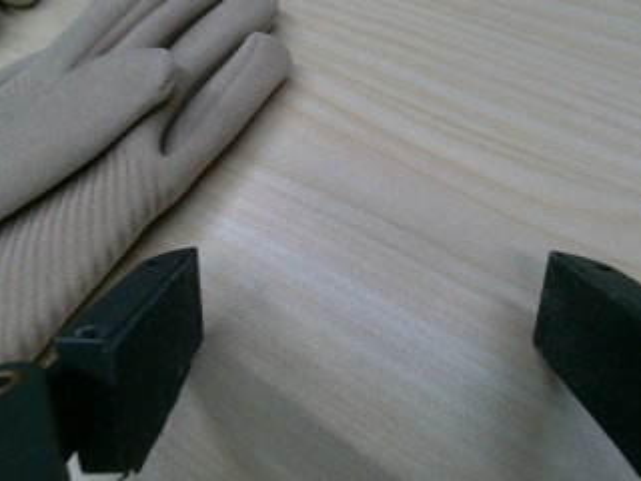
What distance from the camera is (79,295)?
12.2 centimetres

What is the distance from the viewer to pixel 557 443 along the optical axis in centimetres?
10.2

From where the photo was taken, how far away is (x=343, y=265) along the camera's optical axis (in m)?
0.126

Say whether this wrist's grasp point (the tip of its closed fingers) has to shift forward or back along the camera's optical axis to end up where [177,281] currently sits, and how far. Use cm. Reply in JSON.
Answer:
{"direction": "back", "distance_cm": 3.2}

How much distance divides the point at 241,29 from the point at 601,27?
0.438ft

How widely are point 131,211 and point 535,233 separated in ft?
0.389

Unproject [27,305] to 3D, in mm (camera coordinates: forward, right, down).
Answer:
(117, -79, 17)

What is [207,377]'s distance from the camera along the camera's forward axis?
11.4 cm

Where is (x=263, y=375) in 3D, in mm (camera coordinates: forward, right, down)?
(113, -15, 35)

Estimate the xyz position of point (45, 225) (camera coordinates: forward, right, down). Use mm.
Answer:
(127, -80, -4)

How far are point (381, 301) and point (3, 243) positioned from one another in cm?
10.9

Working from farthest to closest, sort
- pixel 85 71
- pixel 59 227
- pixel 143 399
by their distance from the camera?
pixel 85 71
pixel 59 227
pixel 143 399

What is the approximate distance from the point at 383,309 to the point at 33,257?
0.325 feet

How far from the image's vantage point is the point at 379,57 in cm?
16.2

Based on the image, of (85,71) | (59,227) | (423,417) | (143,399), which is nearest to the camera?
(143,399)

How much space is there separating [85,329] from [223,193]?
0.082 m

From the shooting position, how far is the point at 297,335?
11.7cm

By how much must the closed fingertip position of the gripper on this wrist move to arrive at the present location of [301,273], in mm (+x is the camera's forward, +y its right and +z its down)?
(13, -16, 3)

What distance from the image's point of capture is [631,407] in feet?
0.210

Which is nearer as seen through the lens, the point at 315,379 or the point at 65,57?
the point at 315,379

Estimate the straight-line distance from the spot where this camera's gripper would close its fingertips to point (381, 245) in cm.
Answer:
1.8

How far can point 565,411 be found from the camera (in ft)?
0.345

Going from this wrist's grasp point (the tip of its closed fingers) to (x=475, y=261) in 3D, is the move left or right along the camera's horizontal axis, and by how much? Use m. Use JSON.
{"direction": "right", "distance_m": 0.034}

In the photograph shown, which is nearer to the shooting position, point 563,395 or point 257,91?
point 563,395

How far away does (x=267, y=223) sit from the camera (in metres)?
0.134

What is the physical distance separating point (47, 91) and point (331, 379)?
0.131m

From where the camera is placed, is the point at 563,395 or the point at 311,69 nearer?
the point at 563,395
